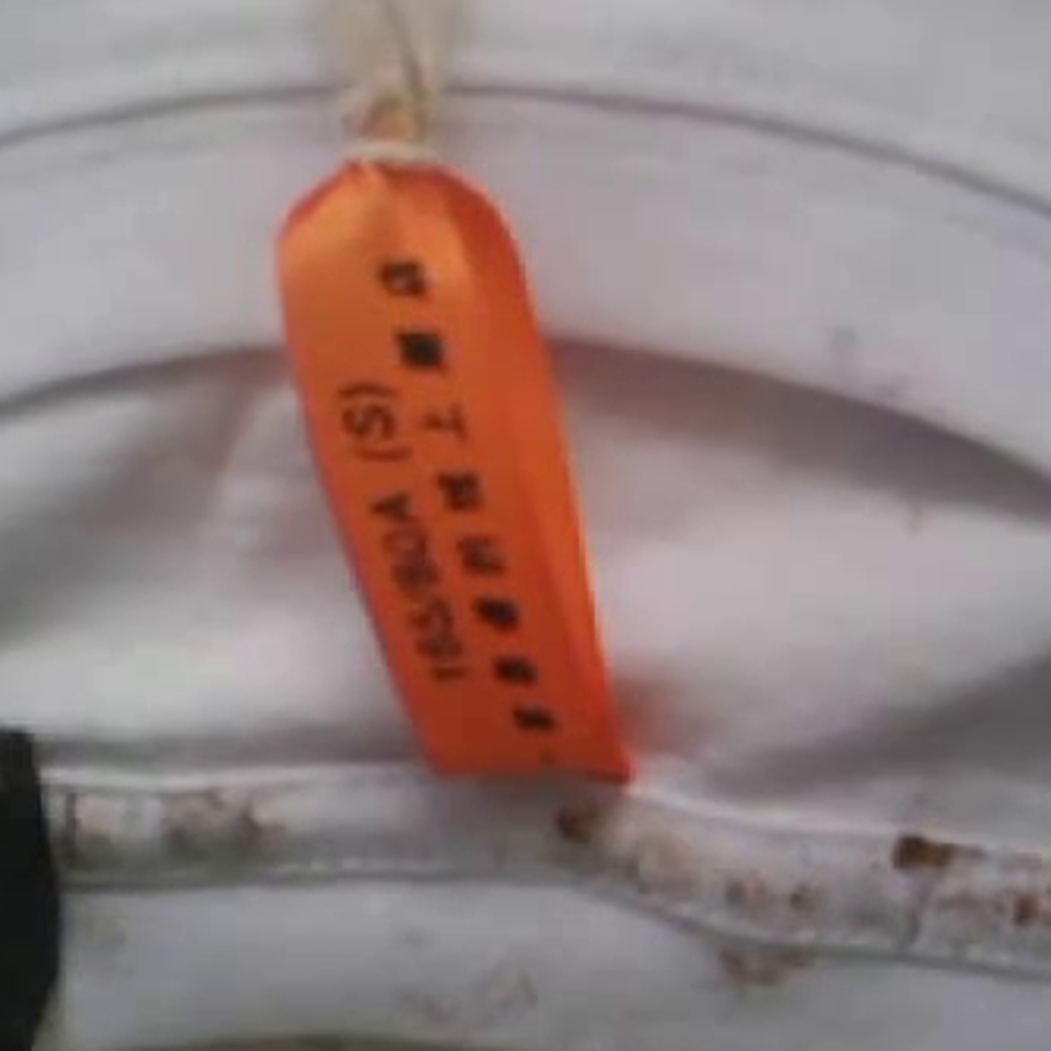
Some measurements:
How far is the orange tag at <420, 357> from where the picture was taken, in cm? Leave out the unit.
10.0
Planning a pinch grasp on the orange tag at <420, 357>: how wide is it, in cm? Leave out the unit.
1.6
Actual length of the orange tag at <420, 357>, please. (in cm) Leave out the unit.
4.6
